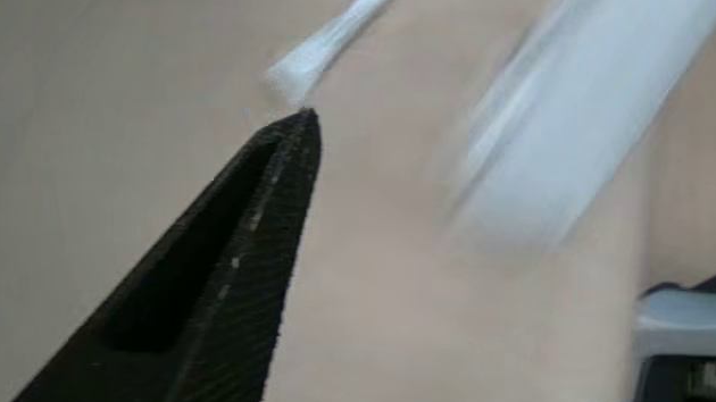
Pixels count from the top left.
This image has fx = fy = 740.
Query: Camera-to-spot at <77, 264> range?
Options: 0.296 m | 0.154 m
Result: 0.296 m
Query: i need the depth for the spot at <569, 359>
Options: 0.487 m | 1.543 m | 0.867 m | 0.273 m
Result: 0.273 m
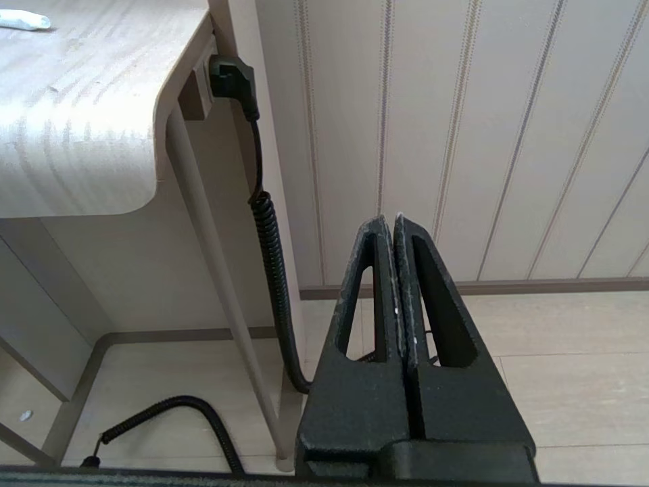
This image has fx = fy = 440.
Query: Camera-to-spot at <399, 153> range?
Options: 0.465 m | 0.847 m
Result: 0.847 m
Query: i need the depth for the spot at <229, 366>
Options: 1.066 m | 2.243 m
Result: 1.066 m
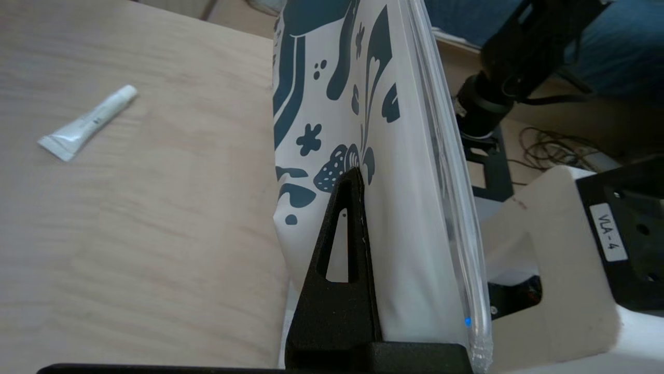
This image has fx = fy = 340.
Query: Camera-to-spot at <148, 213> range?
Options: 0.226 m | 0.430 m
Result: 0.226 m
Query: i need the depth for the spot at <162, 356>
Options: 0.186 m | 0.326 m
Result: 0.186 m
